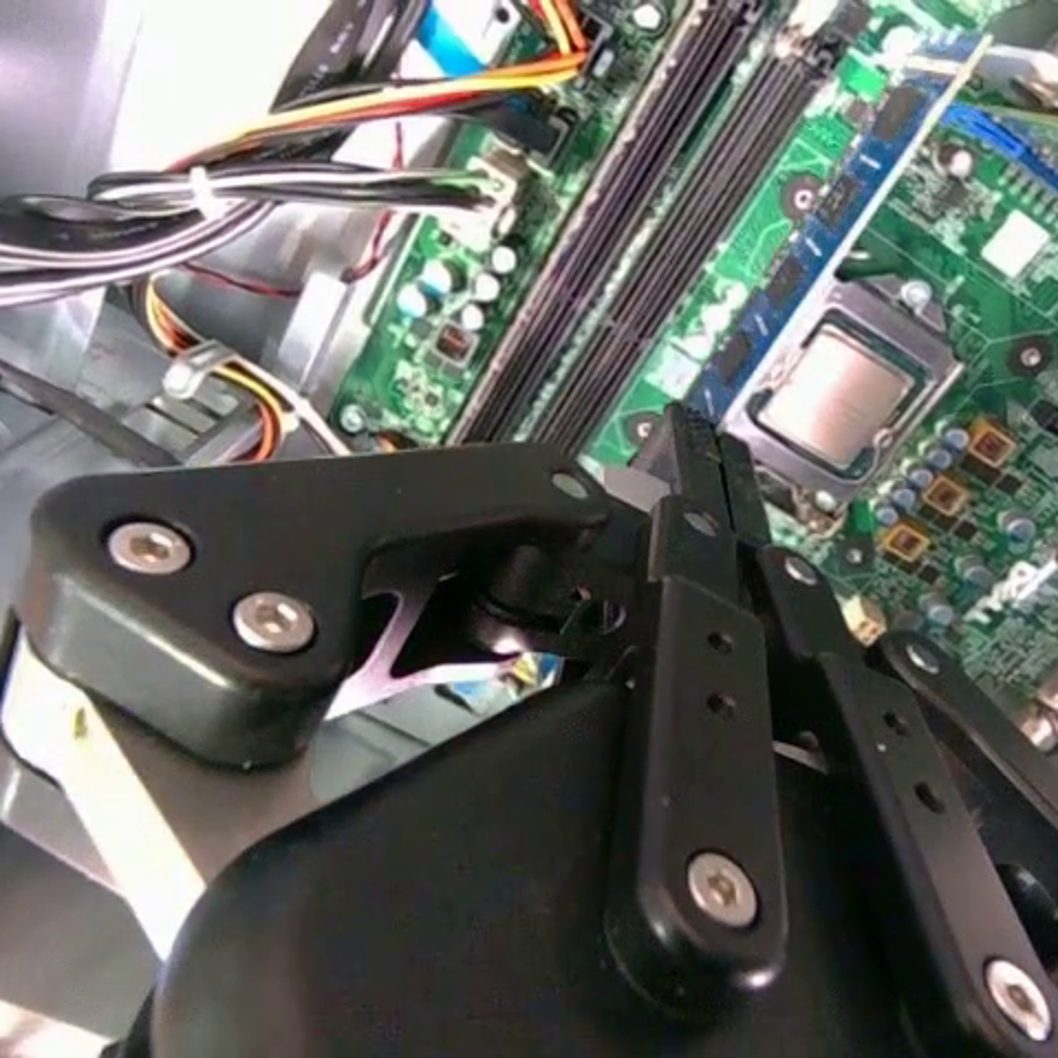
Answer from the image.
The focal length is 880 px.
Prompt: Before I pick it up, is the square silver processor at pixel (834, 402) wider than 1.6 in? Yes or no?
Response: No.

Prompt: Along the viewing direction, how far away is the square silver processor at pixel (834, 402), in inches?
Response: 9.3 in.

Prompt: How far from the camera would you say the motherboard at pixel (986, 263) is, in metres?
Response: 0.223 m.

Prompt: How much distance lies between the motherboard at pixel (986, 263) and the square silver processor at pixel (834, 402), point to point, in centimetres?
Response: 5.1 cm.

